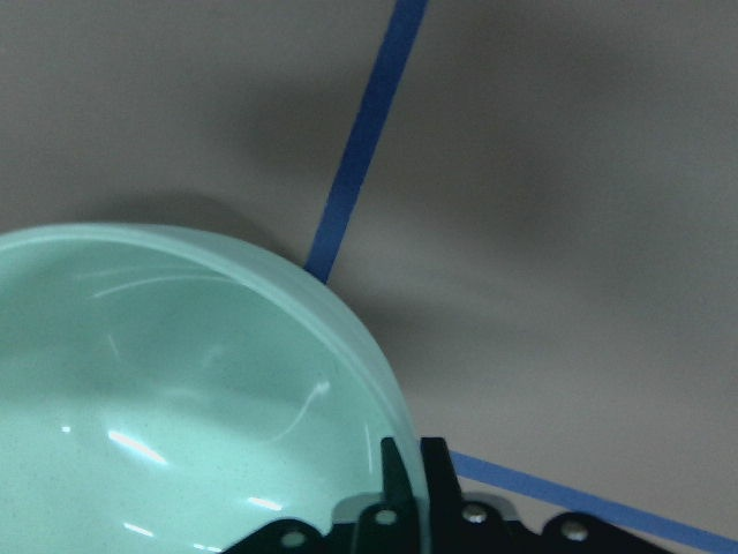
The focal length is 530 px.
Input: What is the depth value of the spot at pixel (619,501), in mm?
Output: ~230 mm
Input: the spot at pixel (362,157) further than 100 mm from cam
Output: yes
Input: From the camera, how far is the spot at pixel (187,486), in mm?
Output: ~186 mm
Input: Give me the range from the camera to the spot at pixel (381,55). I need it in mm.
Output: ~178 mm
